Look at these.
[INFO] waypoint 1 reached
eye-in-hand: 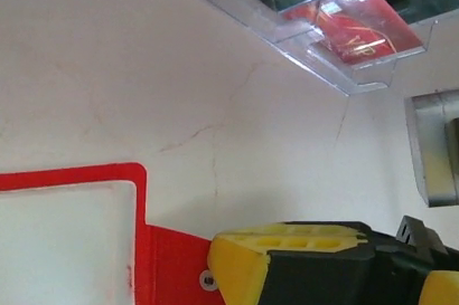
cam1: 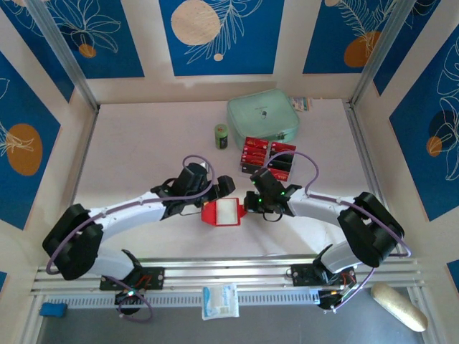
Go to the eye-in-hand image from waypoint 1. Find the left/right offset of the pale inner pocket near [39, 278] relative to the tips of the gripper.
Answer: Left 61mm.
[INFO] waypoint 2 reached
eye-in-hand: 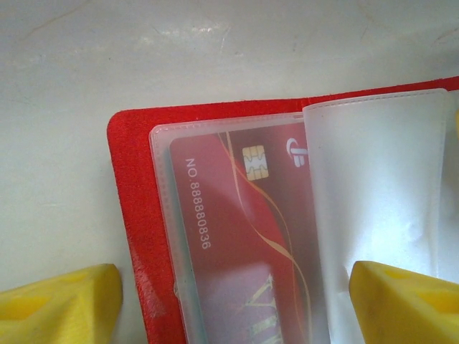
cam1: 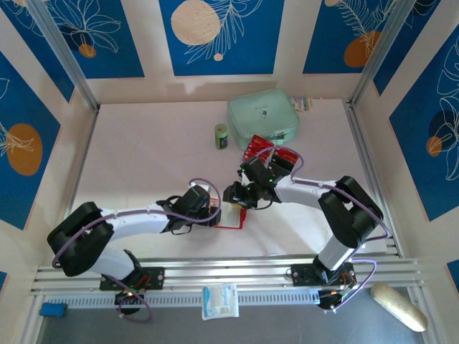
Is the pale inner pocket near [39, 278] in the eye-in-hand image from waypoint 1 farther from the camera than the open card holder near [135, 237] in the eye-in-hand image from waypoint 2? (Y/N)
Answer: Y.
